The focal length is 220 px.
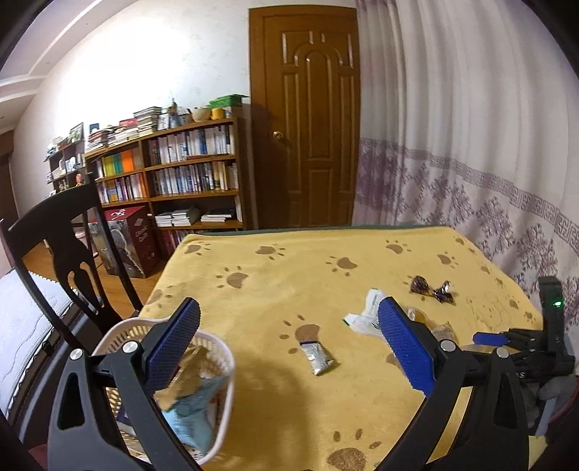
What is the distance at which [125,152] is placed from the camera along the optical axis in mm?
1461

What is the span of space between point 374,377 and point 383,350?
0.049 meters

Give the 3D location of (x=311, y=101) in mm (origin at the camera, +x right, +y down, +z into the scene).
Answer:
(175, -1000, 1424)

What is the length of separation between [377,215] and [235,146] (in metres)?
1.072

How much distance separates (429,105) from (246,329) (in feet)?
3.631

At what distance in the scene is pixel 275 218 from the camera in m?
1.863

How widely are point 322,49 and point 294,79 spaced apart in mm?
354

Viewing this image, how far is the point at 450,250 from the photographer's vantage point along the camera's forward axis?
0.470m

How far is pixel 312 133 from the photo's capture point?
1536 millimetres

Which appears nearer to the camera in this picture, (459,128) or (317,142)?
(459,128)

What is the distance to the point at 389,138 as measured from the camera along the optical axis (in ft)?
3.765

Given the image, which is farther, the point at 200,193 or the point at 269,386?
the point at 200,193

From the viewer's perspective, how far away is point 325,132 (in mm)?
1531

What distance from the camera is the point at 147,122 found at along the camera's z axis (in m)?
1.273

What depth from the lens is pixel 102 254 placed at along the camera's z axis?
1.482 metres

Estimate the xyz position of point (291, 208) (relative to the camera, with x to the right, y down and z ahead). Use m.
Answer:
(0.037, -0.240, 1.813)

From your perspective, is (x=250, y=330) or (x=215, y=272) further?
(x=215, y=272)

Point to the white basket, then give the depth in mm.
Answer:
[220, 366], 207 mm
